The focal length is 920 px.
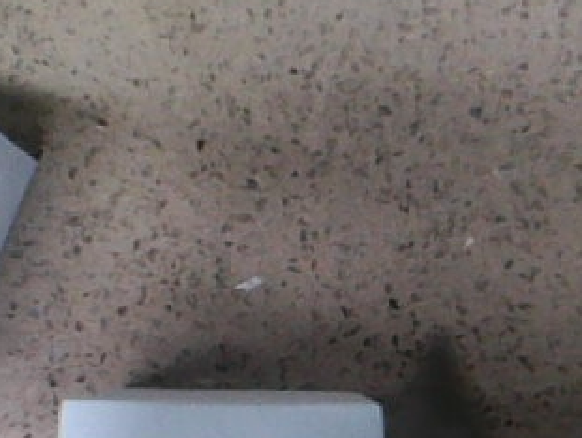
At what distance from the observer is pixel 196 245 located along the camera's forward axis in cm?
22.8

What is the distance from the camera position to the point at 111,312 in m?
0.225

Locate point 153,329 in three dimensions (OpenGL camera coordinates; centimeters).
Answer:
(-3.4, -2.7, -22.5)

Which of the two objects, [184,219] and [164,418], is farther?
[184,219]

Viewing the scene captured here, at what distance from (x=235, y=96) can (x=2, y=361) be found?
8.9cm

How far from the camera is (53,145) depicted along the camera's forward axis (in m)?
0.232

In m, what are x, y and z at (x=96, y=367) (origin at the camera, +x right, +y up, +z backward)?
(-0.048, -0.037, -0.223)

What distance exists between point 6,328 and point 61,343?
0.015 metres

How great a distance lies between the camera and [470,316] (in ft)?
0.742

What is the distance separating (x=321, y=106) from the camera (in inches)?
9.20

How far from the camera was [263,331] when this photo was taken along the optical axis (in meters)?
0.225

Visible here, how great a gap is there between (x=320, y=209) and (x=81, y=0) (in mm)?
83

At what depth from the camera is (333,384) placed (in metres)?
0.223

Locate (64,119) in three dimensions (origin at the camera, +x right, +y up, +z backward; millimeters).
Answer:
(-58, 26, -233)

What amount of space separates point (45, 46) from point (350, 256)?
3.74 inches

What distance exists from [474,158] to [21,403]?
0.125m

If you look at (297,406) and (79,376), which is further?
(79,376)

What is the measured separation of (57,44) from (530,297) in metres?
0.133

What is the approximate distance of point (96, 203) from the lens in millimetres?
230

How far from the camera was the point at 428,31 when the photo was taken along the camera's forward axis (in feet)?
0.776

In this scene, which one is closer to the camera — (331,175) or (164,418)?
(164,418)
